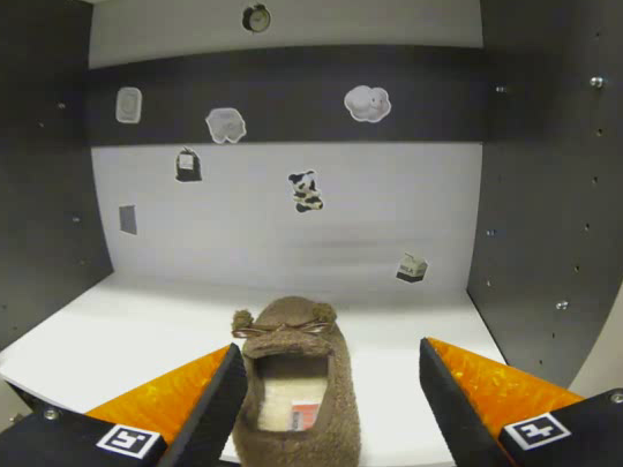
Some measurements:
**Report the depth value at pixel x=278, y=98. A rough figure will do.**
15 inches

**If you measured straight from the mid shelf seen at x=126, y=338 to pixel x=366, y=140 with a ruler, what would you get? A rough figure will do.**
15 inches

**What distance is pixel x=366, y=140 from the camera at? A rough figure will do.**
16 inches

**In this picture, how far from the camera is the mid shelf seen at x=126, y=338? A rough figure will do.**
15 inches

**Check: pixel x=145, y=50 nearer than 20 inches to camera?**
yes

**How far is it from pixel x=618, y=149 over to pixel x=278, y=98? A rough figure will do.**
14 inches

